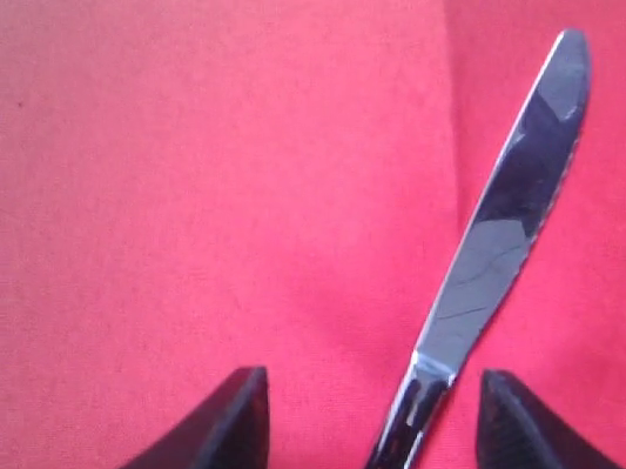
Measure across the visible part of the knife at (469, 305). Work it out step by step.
Actual size ≈ 1.4 cm
Edges: (439, 292), (491, 316)
Apparent size = √((491 − 439)² + (316 − 292)²) = 57 px
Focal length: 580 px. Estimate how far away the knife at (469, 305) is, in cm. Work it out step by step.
Depth = focal length × actual size ÷ apparent size = 580 × 1.4 ÷ 57 = 14.2 cm
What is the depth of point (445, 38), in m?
0.16
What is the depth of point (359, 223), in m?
0.15
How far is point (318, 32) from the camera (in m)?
0.16
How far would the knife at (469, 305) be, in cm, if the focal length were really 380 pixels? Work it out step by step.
Depth = focal length × actual size ÷ apparent size = 380 × 1.4 ÷ 57 = 9.3 cm
